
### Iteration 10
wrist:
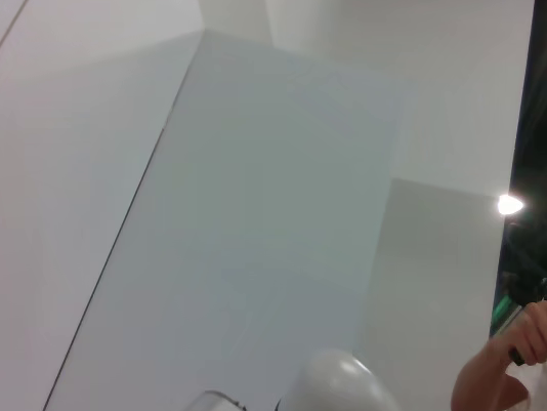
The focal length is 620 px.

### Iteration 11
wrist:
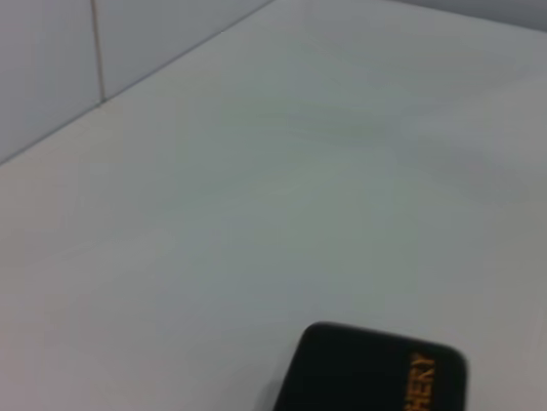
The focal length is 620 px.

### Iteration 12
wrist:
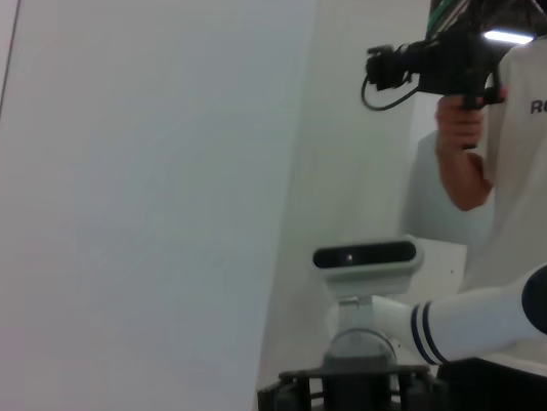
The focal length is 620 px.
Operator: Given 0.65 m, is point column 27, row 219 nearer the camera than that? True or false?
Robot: False
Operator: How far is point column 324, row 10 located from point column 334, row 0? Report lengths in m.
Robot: The vector from point column 324, row 10 to point column 334, row 0 has a length of 0.039 m.
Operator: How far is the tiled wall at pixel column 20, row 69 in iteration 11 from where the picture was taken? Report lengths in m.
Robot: By my estimate, the tiled wall at pixel column 20, row 69 in iteration 11 is 0.385 m from the camera.
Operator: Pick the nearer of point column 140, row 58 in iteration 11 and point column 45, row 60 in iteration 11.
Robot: Of point column 140, row 58 in iteration 11 and point column 45, row 60 in iteration 11, the shallower in depth is point column 45, row 60 in iteration 11.
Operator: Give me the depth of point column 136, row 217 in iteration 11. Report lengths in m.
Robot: The distance between the lens and point column 136, row 217 in iteration 11 is 0.361 m.
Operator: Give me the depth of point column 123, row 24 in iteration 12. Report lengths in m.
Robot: The picture puts point column 123, row 24 in iteration 12 at a depth of 0.883 m.
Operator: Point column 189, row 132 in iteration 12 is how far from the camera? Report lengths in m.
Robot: Looking through the camera, point column 189, row 132 in iteration 12 is about 0.877 m away.
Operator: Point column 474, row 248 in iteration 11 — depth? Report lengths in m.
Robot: The z-distance from the camera to point column 474, row 248 in iteration 11 is 0.363 m.
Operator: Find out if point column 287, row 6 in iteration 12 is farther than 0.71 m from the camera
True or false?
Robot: True
